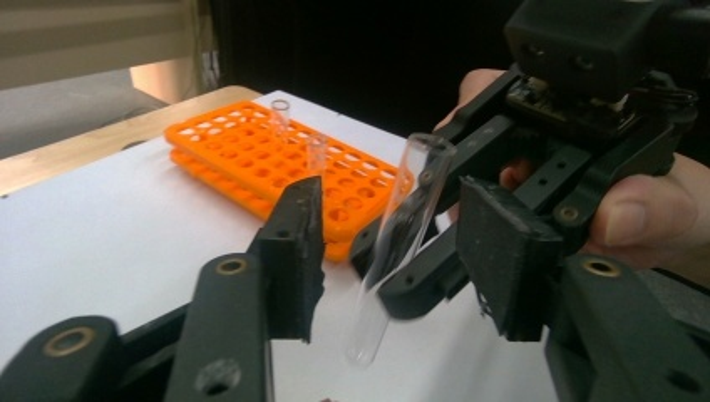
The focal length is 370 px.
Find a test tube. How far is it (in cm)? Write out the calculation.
Position in the image: (391, 253)
Edges: (376, 243), (412, 256)
Size in pixels = √((412 − 376)² + (256 − 243)²) = 38 px
Physical size ≈ 1.3 cm
Distance from the camera = focal length × physical size ÷ size in pixels = 370 × 1.3 ÷ 38 = 12.7 cm
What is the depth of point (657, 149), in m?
0.129
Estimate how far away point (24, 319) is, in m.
0.250
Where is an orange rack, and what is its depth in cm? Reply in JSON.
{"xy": [246, 161], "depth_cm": 35.8}
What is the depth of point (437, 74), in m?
1.038
